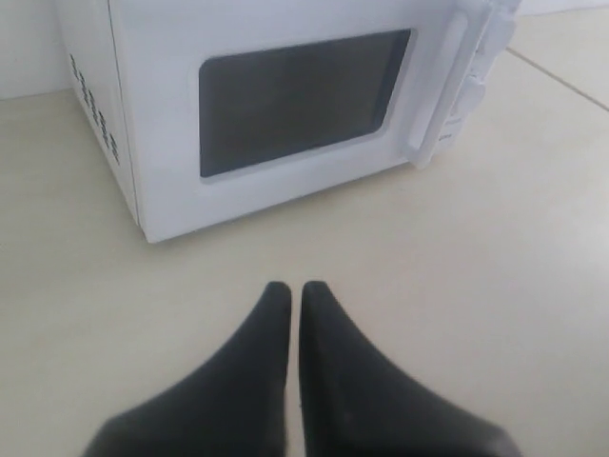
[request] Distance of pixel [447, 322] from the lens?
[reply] 18.1 in from the camera.
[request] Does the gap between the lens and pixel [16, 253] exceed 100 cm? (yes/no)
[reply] no
